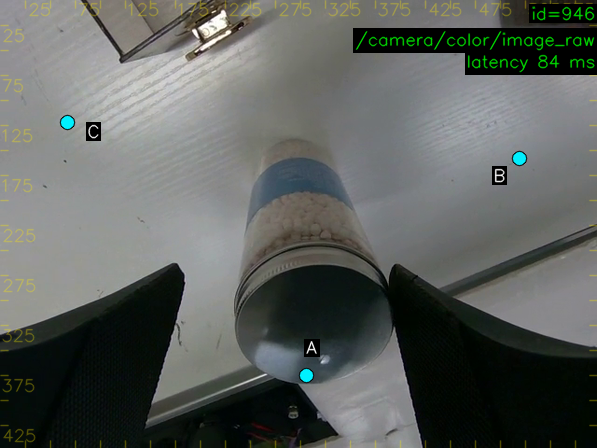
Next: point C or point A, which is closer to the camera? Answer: point A
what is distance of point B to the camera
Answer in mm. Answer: 263 millimetres
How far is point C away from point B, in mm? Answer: 309 millimetres
